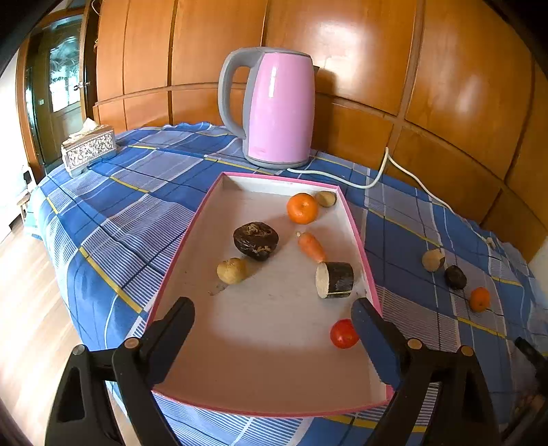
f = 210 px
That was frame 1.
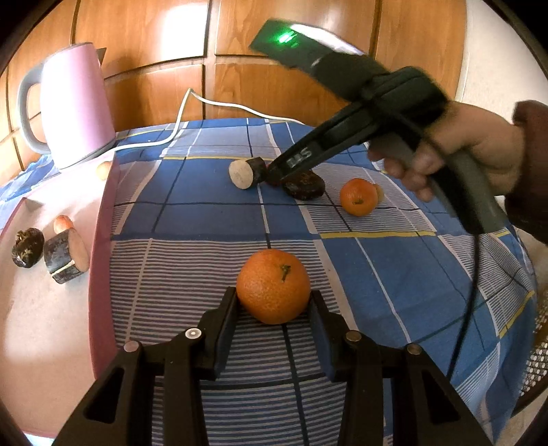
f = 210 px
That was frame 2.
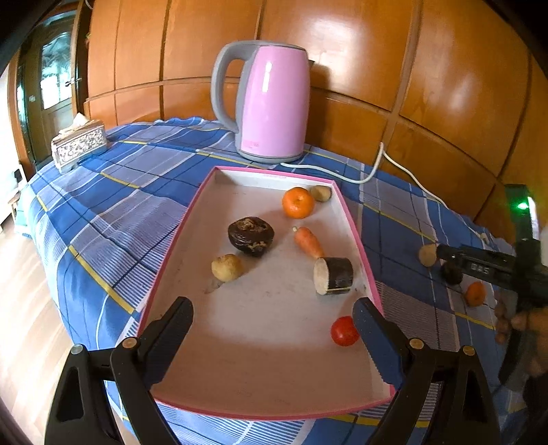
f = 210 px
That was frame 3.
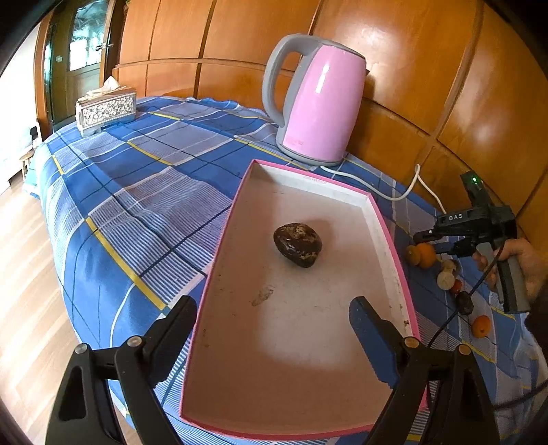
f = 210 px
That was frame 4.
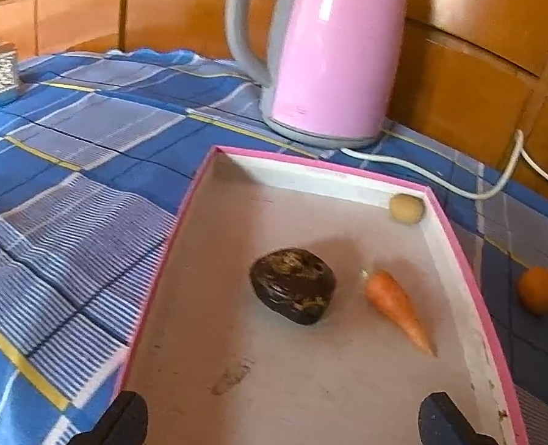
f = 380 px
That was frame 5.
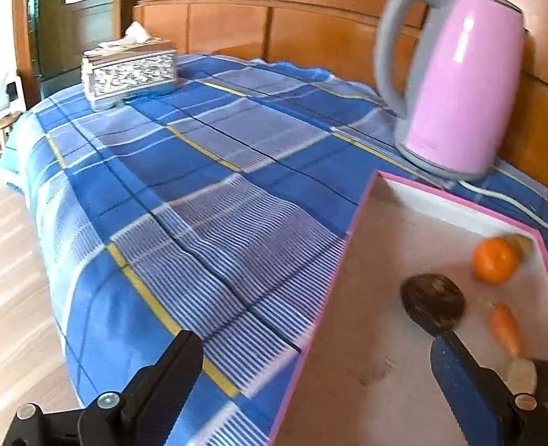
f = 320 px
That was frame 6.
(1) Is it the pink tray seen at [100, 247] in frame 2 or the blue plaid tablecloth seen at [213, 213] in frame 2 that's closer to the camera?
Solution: The pink tray
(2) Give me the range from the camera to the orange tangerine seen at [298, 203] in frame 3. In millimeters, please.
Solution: 254mm
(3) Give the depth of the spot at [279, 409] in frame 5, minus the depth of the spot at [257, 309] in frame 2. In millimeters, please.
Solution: 60mm
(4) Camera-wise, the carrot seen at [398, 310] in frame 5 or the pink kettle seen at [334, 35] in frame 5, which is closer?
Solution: The carrot
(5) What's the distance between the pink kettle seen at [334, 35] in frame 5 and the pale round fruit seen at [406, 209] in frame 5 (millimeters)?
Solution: 185mm
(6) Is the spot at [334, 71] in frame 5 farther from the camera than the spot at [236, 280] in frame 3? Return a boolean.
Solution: True
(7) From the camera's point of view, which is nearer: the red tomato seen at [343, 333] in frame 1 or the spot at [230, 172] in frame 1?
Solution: The red tomato seen at [343, 333] in frame 1
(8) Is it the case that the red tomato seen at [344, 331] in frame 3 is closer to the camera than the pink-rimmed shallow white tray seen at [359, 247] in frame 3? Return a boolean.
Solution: True
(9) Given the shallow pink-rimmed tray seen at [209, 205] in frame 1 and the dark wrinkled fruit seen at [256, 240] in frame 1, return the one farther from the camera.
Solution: The shallow pink-rimmed tray
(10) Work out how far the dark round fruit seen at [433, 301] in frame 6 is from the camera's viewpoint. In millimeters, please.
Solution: 184mm
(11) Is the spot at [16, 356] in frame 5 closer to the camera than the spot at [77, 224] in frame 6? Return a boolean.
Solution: True
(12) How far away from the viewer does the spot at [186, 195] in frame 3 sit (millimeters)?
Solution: 290mm
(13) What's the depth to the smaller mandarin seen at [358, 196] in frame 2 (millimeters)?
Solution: 187mm
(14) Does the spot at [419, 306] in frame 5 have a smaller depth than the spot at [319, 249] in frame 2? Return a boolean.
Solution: False
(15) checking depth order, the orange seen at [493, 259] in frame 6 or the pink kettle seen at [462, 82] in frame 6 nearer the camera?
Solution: The orange
